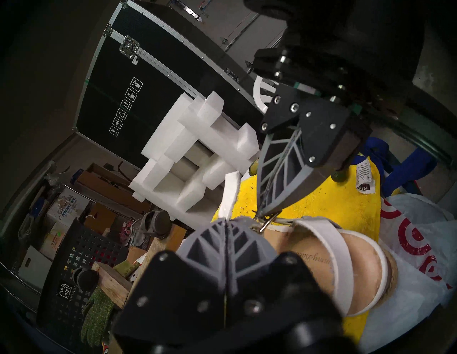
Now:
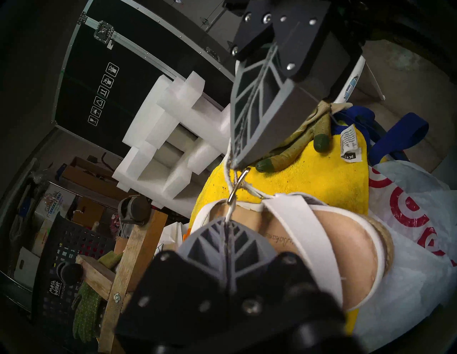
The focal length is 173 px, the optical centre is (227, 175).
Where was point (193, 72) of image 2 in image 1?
[213, 92]
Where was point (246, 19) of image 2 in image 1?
moved
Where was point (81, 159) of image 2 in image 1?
[97, 166]
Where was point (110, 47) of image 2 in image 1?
[135, 62]
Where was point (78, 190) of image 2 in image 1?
[92, 196]
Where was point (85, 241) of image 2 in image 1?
[99, 248]
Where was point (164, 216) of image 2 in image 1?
[183, 231]
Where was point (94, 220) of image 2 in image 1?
[105, 226]
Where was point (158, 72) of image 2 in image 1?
[180, 90]
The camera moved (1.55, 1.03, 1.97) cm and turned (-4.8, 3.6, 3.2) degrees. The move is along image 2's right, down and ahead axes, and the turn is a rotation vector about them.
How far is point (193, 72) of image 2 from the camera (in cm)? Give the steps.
In image 1: (213, 92)
Lens distortion: too large to triangulate
Depth ≈ 87.7 cm
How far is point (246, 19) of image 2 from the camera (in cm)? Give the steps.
In image 1: it moved, so can't triangulate
Depth ≈ 9.7 cm
